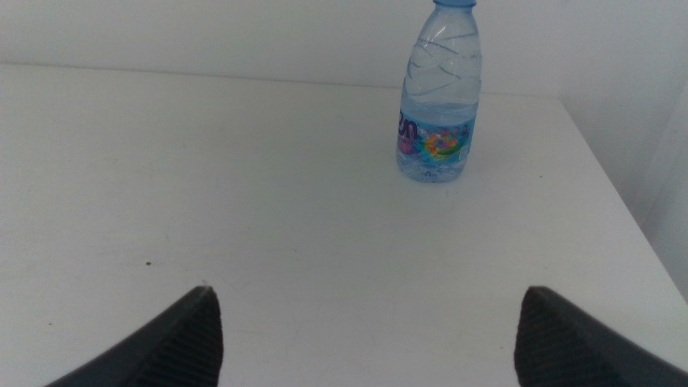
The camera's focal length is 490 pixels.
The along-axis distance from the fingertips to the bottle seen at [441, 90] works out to 0.294 m.
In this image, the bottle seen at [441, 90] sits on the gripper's right.
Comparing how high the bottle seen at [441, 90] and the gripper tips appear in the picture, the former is higher.
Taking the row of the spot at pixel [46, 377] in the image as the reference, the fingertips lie above it.
